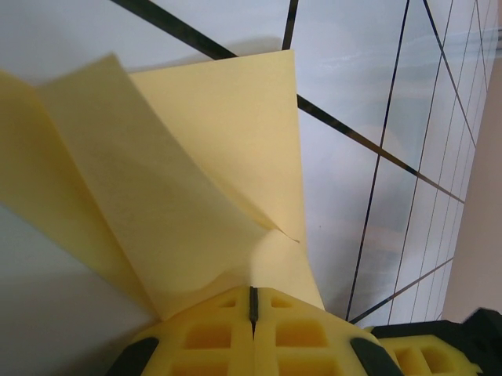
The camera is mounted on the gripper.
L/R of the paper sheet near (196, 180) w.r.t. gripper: Left.
